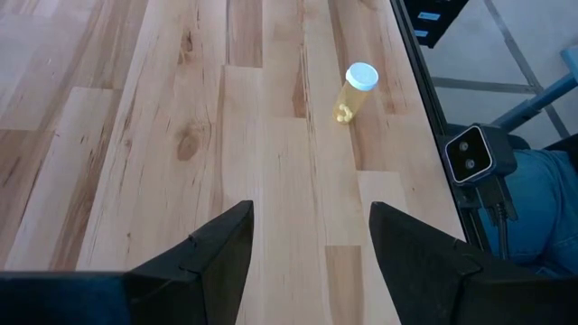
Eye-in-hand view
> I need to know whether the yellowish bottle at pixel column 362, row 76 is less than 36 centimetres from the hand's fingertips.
Yes.
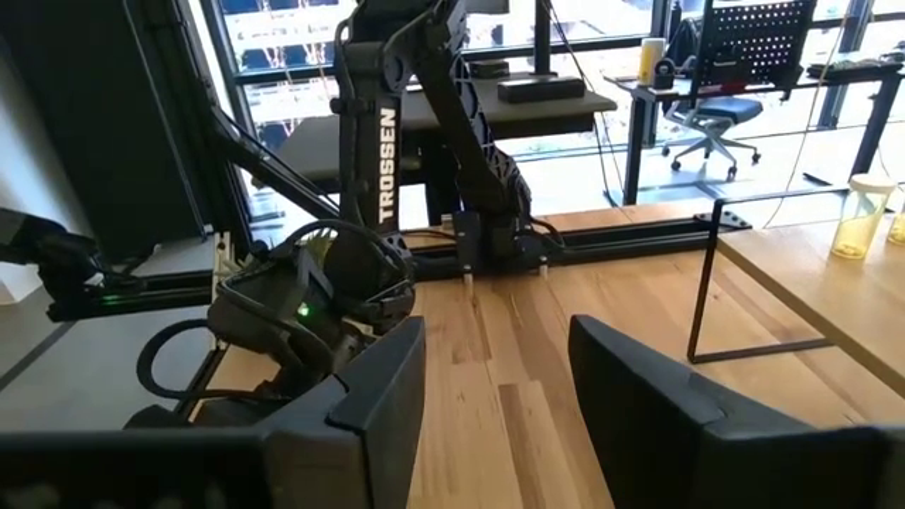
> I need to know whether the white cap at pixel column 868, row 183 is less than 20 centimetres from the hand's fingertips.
No.
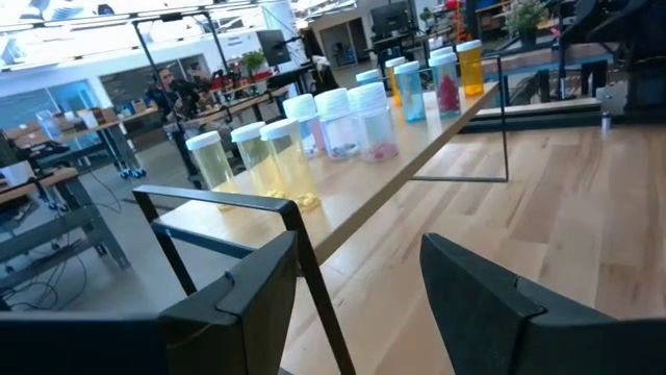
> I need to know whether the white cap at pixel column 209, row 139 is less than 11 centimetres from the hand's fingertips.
No.
